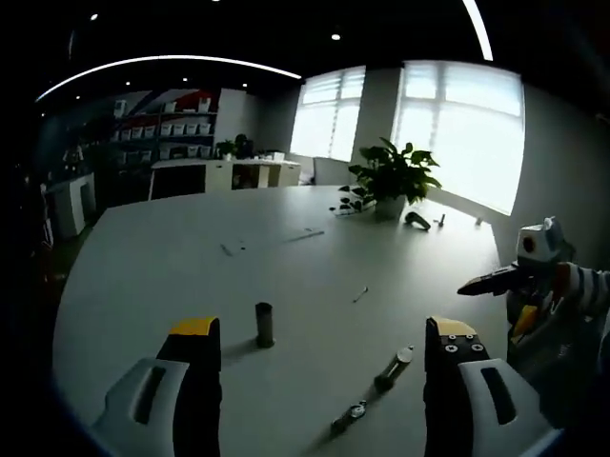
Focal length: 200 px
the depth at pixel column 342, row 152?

approximately 323.2 centimetres

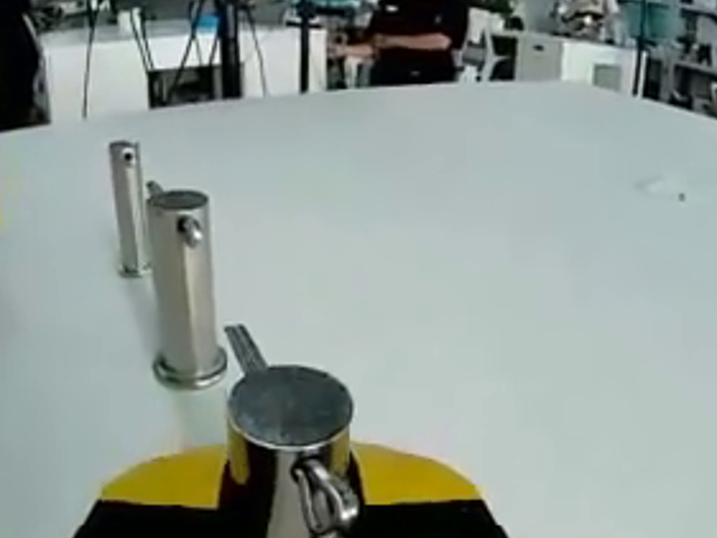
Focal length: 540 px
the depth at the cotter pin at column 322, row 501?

approximately 7.8 centimetres

